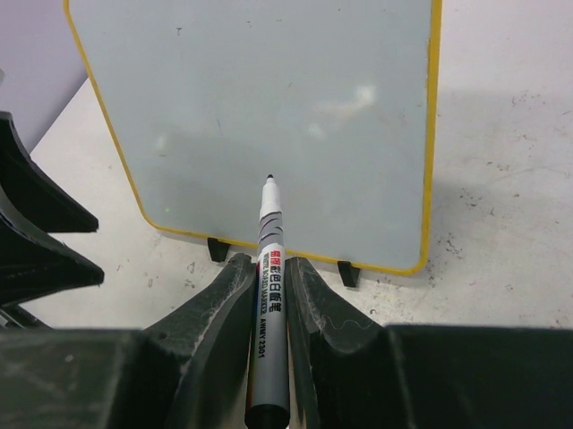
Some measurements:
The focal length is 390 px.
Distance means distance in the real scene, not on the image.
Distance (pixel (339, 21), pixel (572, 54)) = 336 mm
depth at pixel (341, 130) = 314 mm
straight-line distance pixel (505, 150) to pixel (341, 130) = 212 mm
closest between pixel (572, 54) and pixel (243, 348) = pixel (243, 348)
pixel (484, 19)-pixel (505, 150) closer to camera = pixel (505, 150)
